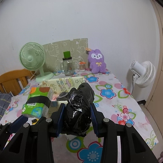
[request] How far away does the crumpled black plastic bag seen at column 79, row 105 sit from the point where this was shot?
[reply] 93 mm, roughly.
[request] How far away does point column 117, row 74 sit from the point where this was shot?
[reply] 779 mm, roughly.
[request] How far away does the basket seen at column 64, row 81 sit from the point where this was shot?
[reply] 333 mm, roughly.
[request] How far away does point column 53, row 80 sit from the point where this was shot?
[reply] 330 mm, roughly.
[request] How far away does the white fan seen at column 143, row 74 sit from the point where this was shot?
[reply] 562 mm, roughly.
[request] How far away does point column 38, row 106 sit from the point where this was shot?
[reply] 123 mm, roughly.
